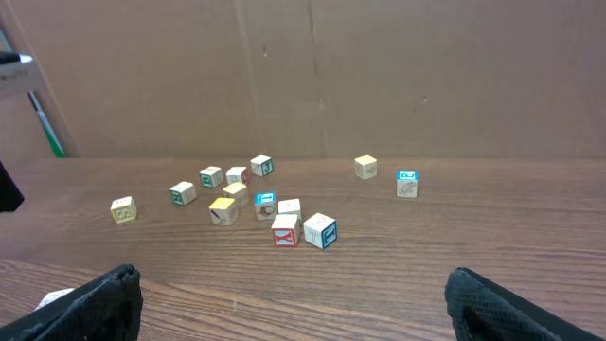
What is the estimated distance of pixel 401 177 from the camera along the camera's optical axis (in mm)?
470

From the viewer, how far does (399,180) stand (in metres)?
0.468

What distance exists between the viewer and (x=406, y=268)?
34.3 cm

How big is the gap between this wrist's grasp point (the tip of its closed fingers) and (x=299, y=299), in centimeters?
24.9

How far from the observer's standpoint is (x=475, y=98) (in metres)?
0.525

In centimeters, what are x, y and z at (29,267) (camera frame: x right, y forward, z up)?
(-38.3, 43.1, -13.9)

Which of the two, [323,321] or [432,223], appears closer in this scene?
[323,321]

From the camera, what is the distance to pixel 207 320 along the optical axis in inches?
12.31

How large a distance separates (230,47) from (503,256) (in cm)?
57.0

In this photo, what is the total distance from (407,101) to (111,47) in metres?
0.675

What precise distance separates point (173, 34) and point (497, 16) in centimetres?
59.7

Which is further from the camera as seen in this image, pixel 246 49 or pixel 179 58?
pixel 179 58

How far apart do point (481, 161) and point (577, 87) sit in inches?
6.83

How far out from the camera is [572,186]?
44.6 cm

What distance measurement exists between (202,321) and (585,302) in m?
0.363

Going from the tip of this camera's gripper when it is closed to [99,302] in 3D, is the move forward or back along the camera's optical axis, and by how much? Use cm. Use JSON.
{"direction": "back", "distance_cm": 2.2}

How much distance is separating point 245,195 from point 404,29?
38.3cm

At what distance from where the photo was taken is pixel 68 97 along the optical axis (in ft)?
2.744

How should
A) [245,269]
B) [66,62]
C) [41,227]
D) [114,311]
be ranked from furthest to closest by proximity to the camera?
[66,62] → [41,227] → [245,269] → [114,311]

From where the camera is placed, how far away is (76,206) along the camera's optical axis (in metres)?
0.595

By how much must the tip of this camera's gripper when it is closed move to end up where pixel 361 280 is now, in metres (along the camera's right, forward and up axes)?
(0.067, 0.241, -0.087)

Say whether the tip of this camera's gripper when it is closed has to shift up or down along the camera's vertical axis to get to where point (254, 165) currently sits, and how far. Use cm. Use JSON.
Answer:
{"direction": "up", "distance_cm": 4.3}

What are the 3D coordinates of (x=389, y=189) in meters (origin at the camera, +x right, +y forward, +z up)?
(0.146, 0.502, -0.034)

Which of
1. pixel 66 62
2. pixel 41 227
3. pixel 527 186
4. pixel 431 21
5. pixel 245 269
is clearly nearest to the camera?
pixel 245 269

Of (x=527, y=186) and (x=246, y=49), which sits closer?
(x=527, y=186)

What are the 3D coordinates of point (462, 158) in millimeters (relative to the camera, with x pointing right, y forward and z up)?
(302, 570, 20)

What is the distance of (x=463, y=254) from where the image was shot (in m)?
0.352
